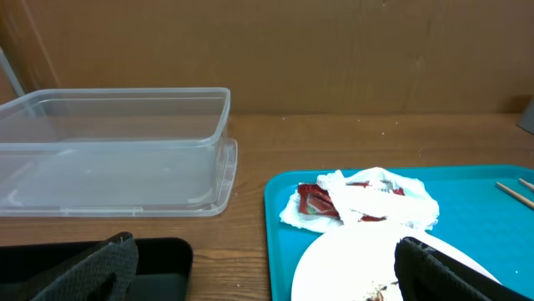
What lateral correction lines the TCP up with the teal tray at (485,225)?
26.1 cm to the right
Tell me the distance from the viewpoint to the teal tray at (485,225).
32.2 cm
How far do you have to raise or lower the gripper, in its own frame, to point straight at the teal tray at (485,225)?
14.9 cm down
